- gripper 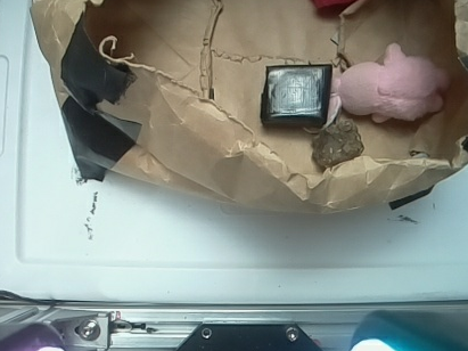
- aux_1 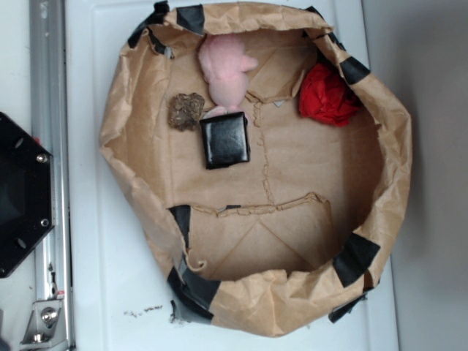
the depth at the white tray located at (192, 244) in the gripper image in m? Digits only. 0.292
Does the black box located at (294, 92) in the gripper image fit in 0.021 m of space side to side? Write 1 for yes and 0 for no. 0
